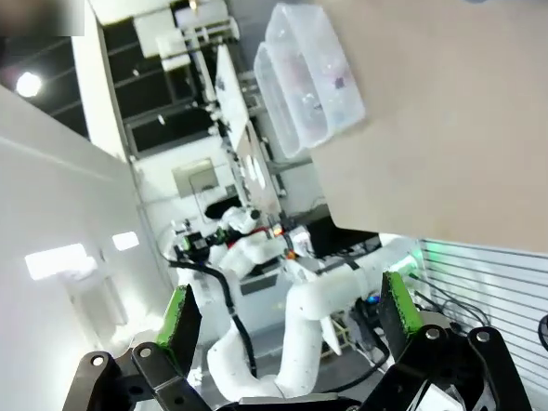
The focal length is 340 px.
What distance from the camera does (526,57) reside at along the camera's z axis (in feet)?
0.92

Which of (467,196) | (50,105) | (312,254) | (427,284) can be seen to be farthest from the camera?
(50,105)

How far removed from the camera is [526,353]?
0.56 metres

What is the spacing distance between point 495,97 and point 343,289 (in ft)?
2.25

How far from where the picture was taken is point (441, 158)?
0.51 m

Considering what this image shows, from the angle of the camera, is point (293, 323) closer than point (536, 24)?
No

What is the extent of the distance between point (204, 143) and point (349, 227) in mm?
4224

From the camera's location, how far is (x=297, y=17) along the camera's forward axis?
2.313 ft

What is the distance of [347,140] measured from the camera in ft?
2.71

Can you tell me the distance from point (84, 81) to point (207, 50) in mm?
1903

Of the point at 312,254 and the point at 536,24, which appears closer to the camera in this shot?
the point at 536,24

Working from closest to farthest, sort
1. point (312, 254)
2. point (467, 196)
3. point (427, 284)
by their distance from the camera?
1. point (467, 196)
2. point (427, 284)
3. point (312, 254)

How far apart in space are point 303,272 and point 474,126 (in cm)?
195.1

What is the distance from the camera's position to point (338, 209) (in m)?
1.07

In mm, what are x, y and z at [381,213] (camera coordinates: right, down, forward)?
(260, 19, 790)

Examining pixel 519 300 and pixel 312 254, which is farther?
pixel 312 254

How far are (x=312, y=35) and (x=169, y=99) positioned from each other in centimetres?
458.4

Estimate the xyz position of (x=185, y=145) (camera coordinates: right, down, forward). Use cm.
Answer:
(-133.5, -90.0, 490.7)

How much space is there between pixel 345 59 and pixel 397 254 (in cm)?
58.8

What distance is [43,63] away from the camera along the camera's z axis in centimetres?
409.5

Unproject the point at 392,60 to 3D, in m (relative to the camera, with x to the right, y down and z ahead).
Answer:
(0.208, -0.255, 0.532)

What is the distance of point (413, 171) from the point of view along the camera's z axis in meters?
0.60

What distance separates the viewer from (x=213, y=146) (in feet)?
16.23
